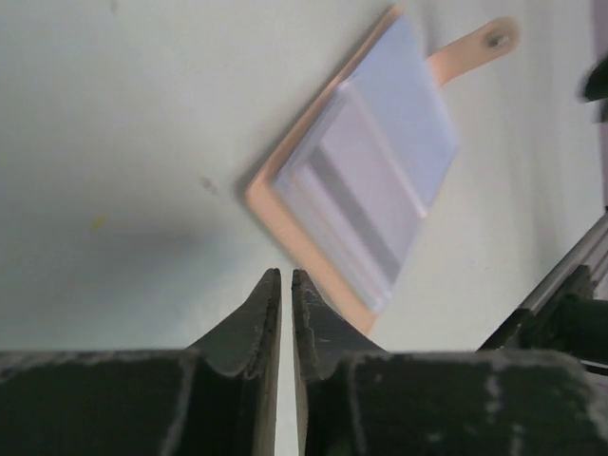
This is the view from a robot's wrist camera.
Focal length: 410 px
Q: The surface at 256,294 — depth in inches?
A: 4.5 inches
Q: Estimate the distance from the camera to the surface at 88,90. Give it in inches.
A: 5.0 inches
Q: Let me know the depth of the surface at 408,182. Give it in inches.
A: 9.2 inches
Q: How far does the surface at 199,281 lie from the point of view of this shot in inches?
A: 6.0 inches
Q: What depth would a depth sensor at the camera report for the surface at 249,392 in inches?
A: 1.8 inches
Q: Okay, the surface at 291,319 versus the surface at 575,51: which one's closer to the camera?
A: the surface at 291,319
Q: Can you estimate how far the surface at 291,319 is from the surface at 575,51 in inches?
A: 20.1 inches
